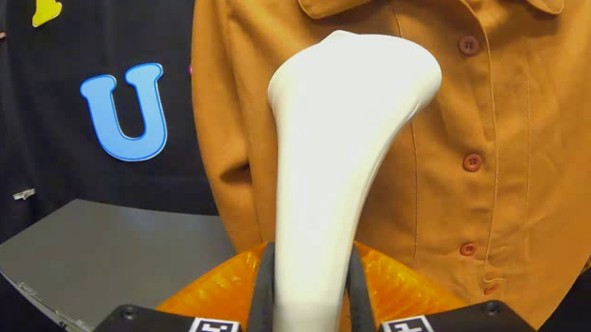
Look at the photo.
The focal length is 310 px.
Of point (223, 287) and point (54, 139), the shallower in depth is point (223, 287).
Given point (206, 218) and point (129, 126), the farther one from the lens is point (129, 126).
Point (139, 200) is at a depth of ninety-six centimetres.
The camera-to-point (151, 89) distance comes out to eighty centimetres.
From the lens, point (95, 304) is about twenty-nine centimetres away.
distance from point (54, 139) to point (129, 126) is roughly forty-one centimetres
